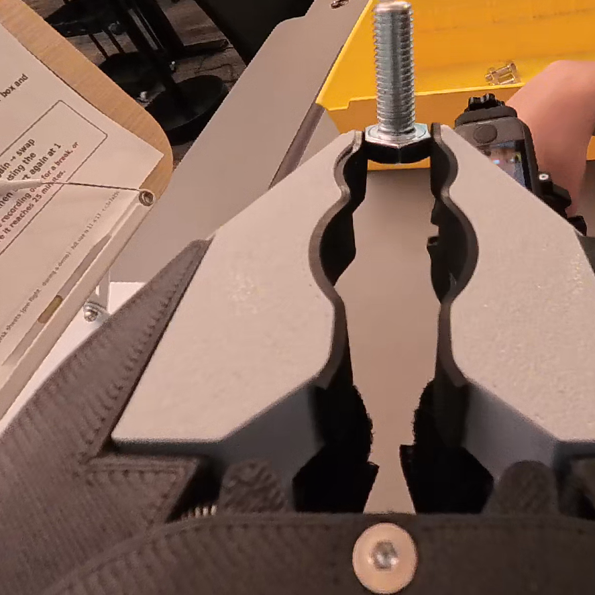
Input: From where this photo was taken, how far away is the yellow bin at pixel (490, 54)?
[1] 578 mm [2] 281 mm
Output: 1
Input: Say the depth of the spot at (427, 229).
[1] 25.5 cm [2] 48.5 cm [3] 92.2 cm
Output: 2
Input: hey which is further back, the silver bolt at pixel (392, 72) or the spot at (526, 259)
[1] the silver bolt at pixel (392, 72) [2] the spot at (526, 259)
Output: 1
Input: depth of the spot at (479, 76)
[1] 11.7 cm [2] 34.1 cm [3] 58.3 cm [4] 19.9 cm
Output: 3
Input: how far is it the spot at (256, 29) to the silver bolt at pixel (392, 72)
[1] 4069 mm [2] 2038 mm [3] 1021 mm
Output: 3
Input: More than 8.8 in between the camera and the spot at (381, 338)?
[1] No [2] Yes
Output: 2
